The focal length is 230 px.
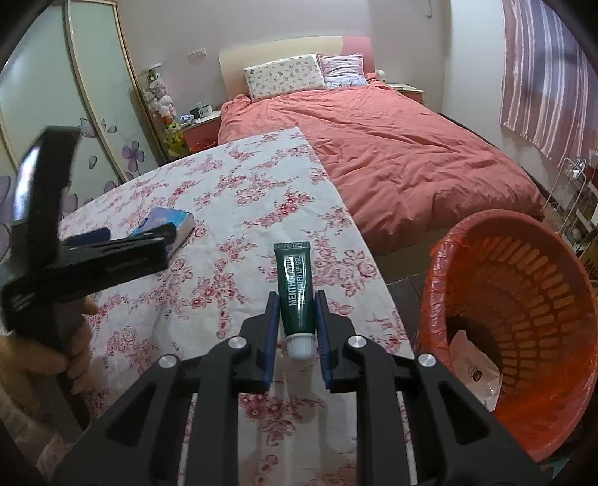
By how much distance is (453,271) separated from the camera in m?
0.19

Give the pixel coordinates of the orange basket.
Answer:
(523, 261)

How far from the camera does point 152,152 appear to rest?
6.034 feet

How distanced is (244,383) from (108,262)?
0.11 metres

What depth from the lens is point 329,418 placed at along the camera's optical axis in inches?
3.91

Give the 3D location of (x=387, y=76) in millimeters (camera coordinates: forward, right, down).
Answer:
(1853, 976, -1820)

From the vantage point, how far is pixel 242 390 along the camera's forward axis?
0.206ft

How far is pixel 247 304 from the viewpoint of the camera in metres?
0.16

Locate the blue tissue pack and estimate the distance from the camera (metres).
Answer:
(179, 220), 0.207 metres

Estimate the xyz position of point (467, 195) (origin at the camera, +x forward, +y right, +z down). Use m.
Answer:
(0.552, 0.519, -0.150)

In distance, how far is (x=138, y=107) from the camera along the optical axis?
1525 mm

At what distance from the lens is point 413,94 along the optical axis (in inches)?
66.96

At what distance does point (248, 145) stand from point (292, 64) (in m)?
1.83

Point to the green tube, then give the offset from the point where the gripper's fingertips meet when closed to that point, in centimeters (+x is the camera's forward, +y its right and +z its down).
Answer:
(295, 288), offset (-0.8, -0.2, -1.3)

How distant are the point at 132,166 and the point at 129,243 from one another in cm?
198.2

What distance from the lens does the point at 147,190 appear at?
317 mm

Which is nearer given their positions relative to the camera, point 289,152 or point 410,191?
point 289,152

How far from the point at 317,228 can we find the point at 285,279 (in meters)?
0.08

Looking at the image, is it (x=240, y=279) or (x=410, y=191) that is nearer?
(x=240, y=279)

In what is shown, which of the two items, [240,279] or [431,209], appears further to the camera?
[431,209]
